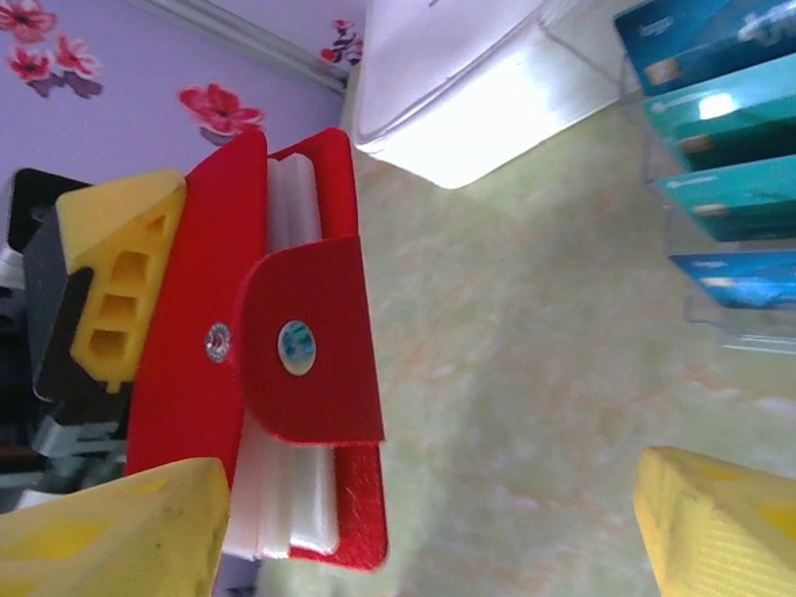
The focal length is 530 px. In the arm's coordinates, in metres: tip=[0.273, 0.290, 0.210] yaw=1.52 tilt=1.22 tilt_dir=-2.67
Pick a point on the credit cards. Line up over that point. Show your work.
Credit cards: at (757, 109)
Where the gripper would land: right of the image
Error right in the image ≈ 0.043 m, after correcting for the viewing angle (in raw pixels, the point is left of the landing spot)
Error up in the image ≈ 0.121 m
Image right, in the arm's axes = (cos(yaw), sin(yaw)) = (cos(1.52), sin(1.52)) = (0.051, 0.999)
Image up, in the arm's axes = (-sin(yaw), cos(yaw)) = (-0.999, 0.051)
Move = error right * image right + error up * image up = 0.043 * (0.051, 0.999) + 0.121 * (-0.999, 0.051) = (-0.119, 0.049) m
New position = tip + move = (0.273, 0.290) + (-0.119, 0.049) = (0.154, 0.339) m
Distance to move = sqrt((-0.119)^2 + 0.049^2) = 0.129 m
Lined up before moving (within 0.02 m)? 0.129 >= 0.02, so no
